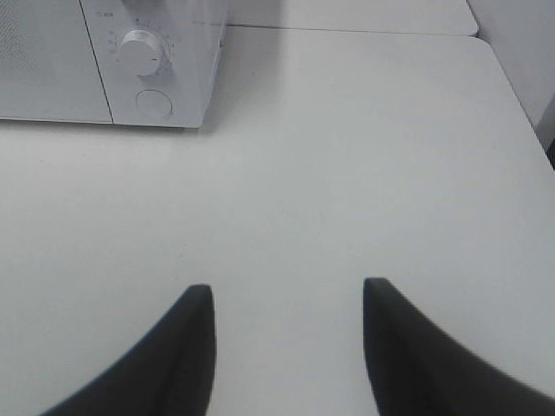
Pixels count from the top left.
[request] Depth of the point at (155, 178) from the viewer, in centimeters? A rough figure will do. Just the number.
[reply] 50
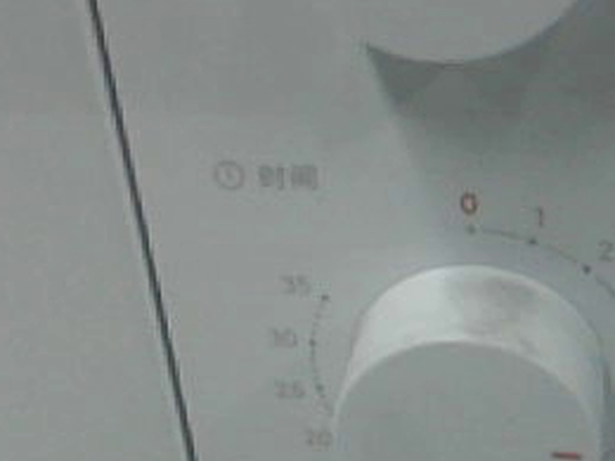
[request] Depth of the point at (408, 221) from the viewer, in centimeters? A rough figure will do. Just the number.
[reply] 16
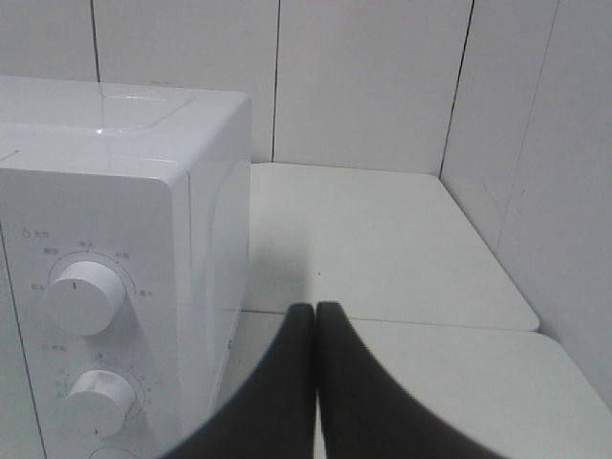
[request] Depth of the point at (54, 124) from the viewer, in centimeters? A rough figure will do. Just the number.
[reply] 31
